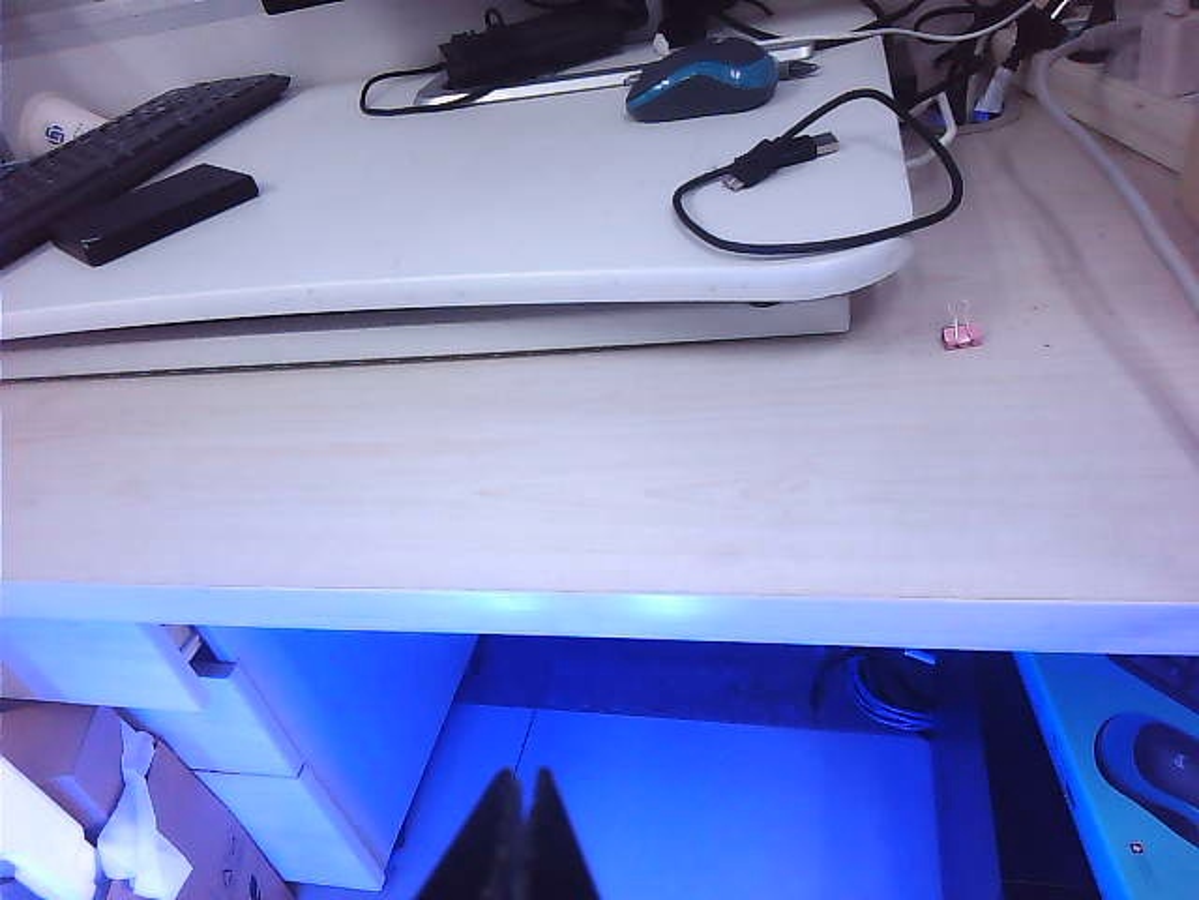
**The keyboard seen at x=115, y=158 lands on which side, left or right, if the image is flipped top-to-bottom?**
left

**If the goal is to get the keyboard seen at x=115, y=158 farther from the photo's vertical midline, should I tap its right or left side?**
right

